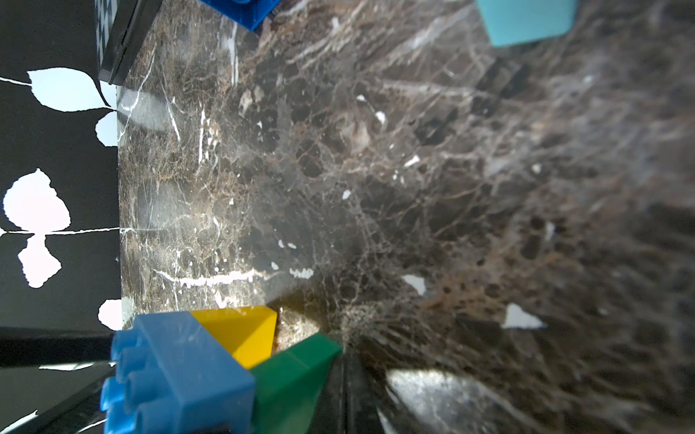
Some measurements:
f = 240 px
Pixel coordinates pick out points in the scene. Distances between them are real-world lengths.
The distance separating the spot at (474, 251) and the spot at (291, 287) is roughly eighty-seven millimetres.
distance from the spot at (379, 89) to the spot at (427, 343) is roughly eighty-two millimetres
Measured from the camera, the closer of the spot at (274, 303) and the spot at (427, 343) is the spot at (427, 343).
